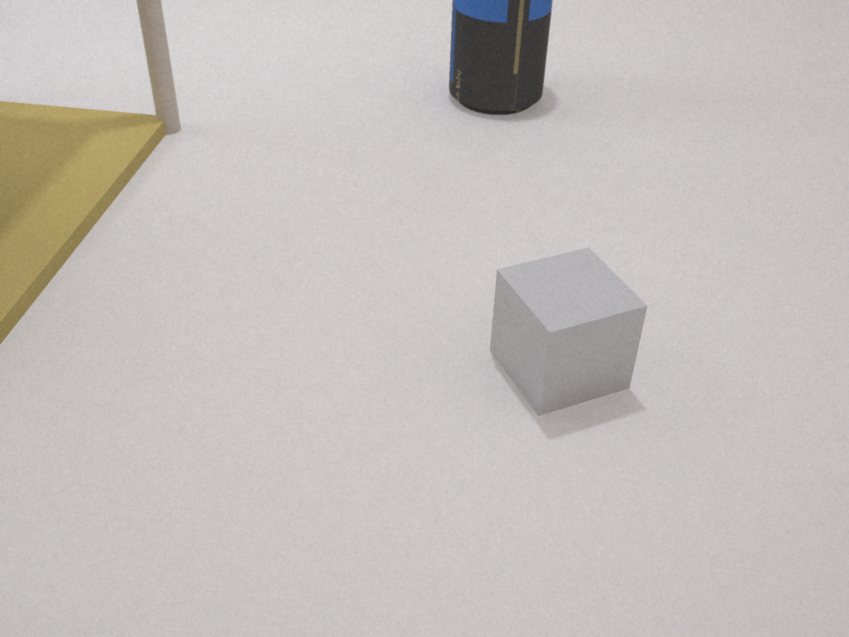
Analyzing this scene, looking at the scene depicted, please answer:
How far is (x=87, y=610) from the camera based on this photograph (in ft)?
1.08

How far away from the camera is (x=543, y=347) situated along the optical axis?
0.39 metres

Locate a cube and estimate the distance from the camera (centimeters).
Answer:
[565,329], 38.4 centimeters

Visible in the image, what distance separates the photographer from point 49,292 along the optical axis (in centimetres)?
47.3

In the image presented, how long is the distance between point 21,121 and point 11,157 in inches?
1.88

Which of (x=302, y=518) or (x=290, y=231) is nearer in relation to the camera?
(x=302, y=518)

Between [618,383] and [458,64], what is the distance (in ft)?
0.97

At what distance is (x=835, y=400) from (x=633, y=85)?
0.34 metres

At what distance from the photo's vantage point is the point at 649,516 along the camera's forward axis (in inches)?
14.48

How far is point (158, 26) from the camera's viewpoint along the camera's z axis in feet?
1.85

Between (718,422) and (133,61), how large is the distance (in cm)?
51.2

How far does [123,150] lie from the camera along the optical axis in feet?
1.87

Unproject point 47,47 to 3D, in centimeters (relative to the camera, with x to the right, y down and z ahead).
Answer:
(-29.1, -20.9, 71.5)

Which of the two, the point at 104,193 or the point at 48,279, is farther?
the point at 104,193

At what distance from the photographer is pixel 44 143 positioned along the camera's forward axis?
1.889 feet

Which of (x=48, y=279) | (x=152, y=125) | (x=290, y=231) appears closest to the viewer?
(x=48, y=279)

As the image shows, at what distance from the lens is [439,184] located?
566 mm

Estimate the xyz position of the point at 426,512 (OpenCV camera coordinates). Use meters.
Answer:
(0.001, 0.077, 0.367)
